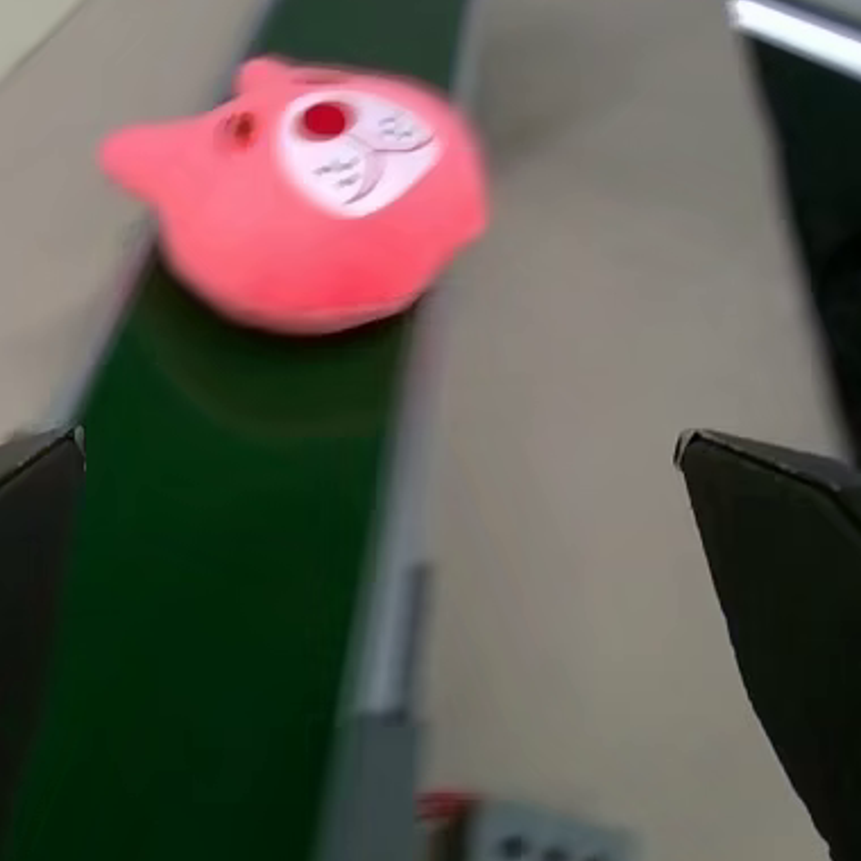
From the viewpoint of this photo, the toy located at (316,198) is 20.8 centimeters away.
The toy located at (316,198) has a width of 8.3 centimeters.
